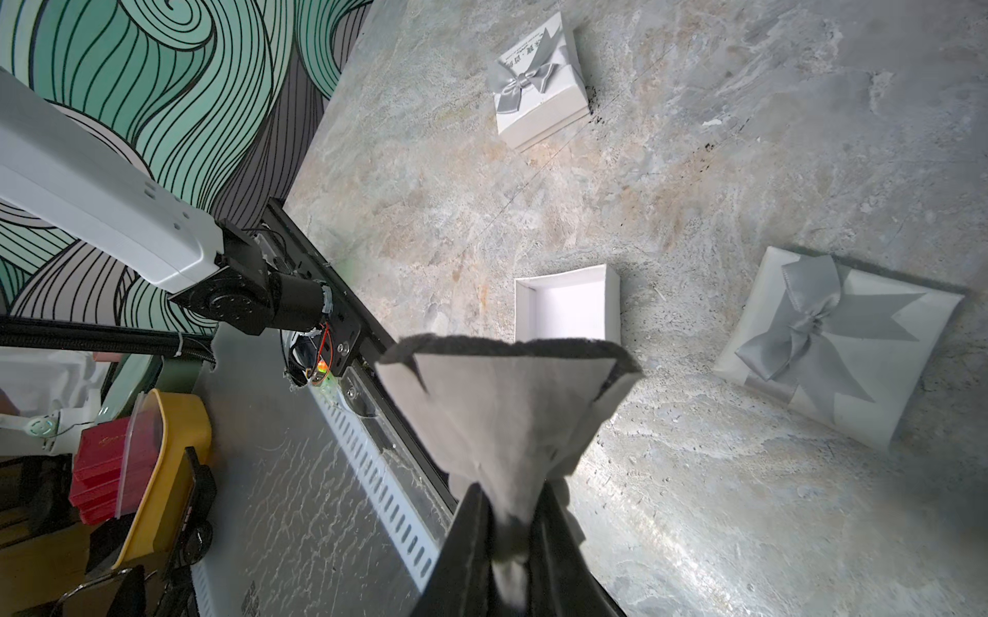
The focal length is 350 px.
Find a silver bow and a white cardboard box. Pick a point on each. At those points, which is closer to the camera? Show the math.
Silver bow: at (790, 356), depth ≈ 19.6 cm
White cardboard box: at (567, 305), depth ≈ 26.9 cm
Depths: 19.6 < 26.9
Closer to the camera: silver bow
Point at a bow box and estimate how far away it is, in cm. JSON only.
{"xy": [835, 335], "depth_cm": 18.7}
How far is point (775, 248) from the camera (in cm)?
21.0
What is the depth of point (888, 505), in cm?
16.7
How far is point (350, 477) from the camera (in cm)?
36.5
